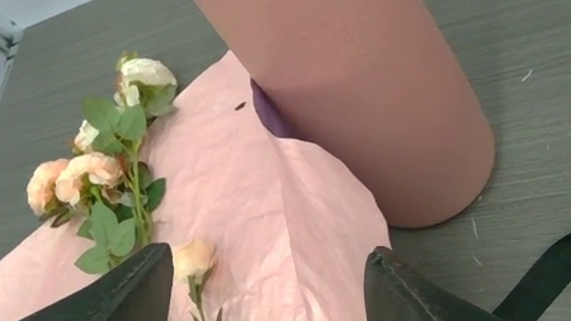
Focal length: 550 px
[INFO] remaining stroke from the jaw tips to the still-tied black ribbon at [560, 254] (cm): 12.8
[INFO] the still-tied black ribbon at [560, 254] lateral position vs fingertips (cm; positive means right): 20.2
